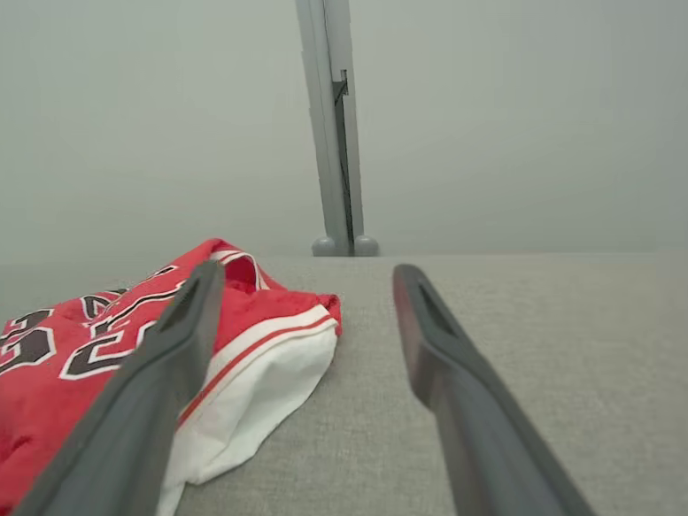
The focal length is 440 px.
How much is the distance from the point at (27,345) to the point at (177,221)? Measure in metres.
0.579 m
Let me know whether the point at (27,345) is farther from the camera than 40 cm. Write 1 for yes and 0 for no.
0
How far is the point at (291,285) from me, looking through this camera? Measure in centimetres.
37.5 cm
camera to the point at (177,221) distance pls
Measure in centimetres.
73.6 cm
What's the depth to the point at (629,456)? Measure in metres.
0.213 m
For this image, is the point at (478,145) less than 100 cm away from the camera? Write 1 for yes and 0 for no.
1
